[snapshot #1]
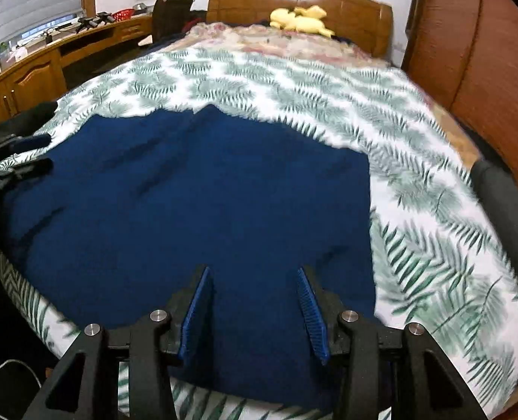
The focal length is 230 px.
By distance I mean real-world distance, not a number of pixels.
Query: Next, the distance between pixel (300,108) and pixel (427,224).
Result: 31.5 cm
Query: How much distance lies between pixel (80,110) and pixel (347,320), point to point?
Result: 63.3 cm
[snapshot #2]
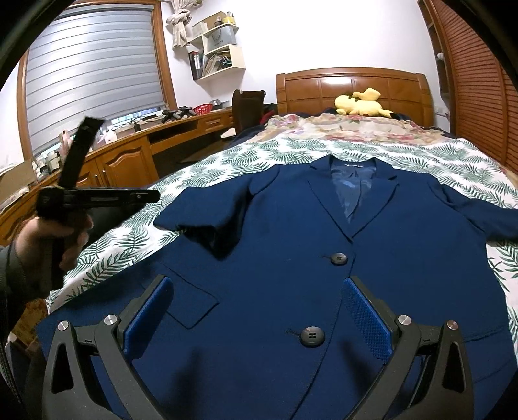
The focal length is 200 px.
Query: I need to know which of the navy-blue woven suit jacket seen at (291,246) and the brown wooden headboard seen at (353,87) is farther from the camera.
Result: the brown wooden headboard
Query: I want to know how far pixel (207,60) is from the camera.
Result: 148.3 cm
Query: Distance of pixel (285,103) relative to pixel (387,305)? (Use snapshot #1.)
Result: 40.8 cm
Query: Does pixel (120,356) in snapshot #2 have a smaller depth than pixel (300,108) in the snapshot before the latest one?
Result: yes
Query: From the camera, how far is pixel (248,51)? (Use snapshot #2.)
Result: 146.5 cm
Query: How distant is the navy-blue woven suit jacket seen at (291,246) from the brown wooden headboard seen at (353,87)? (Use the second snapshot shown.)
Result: 166.0 cm
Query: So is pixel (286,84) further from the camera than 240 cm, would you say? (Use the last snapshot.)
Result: no
